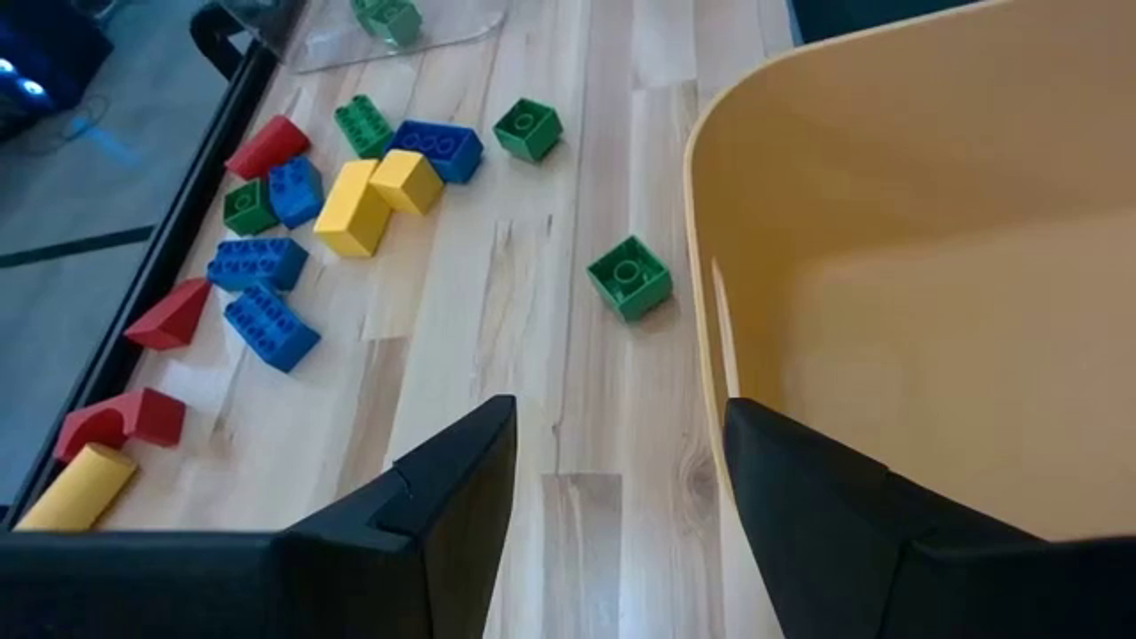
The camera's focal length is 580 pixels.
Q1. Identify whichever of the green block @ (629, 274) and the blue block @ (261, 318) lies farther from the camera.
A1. the blue block

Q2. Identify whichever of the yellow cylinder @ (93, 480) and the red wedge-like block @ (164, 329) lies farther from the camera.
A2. the red wedge-like block

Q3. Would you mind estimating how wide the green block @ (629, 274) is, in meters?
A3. around 0.035 m

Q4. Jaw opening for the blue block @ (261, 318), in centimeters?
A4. around 3.2 cm

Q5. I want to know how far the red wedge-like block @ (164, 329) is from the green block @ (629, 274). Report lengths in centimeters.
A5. around 31.9 cm

